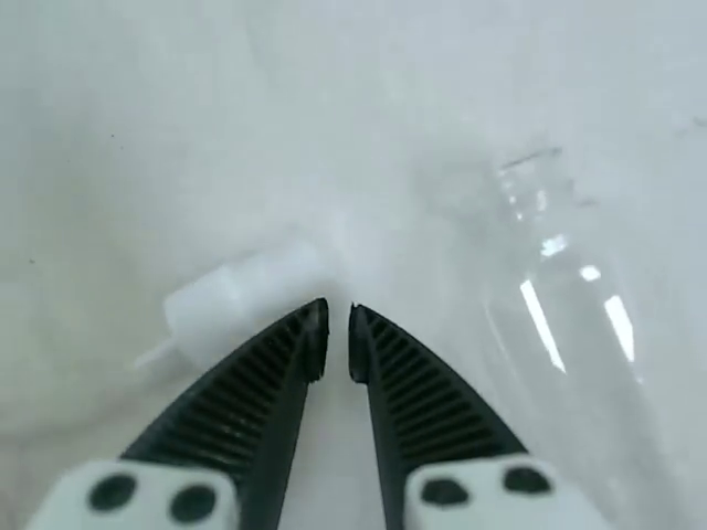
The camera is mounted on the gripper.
> distance from the spot at 589,433 to the spot at 645,380? In cm, please. Just the number.
2.2
> Range to the spot at 188,159? In cm, please. Just the number.
14.1
> What is the depth value of the spot at 240,290? In cm, please. Just the number.
14.6
> If I'm looking through this camera, how far away is the spot at 540,283? In cm, please. Just the number.
14.4
> I'm wondering how far the spot at 540,283 is from the spot at 636,354. In cm, please. Just the number.
3.3
> Can you tell if the spot at 589,433 is more than 30 cm away from the camera? Reply YES or NO.
NO.
